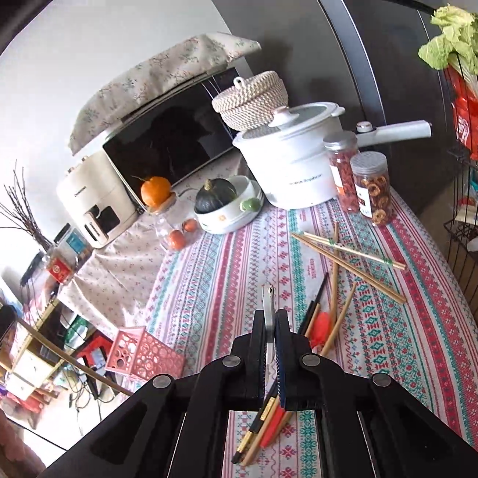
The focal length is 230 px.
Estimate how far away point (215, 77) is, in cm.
47.8
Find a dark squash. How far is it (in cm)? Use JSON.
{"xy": [218, 193], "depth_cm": 47.9}
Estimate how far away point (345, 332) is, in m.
0.267
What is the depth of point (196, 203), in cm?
50.1
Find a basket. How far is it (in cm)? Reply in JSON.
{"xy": [246, 105], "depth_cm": 38.7}
